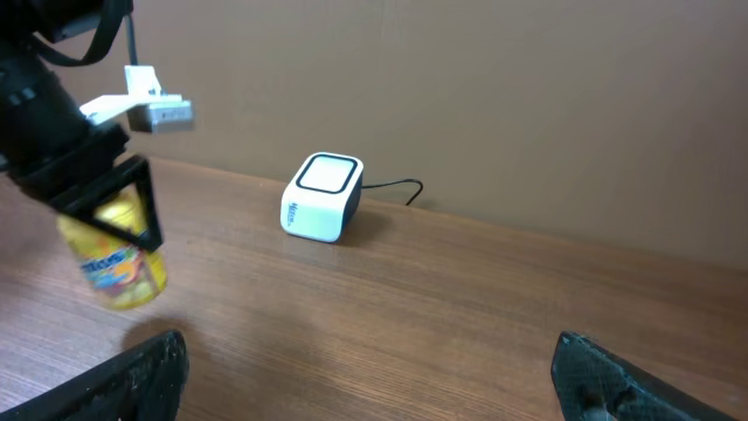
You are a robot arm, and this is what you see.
Question: Report the 3D vector pointing from the gripper's fingertips to the bottle. Axes: x right, y down, z forward. Units: centimetres.
Answer: (-19.5, 0.8, 20.0)

Question: Locate the scanner in 3D relative to the camera. Output x, y, z in centimetres, where the axes are x right, y down, z forward.
Answer: (-6.4, -1.8, 50.5)

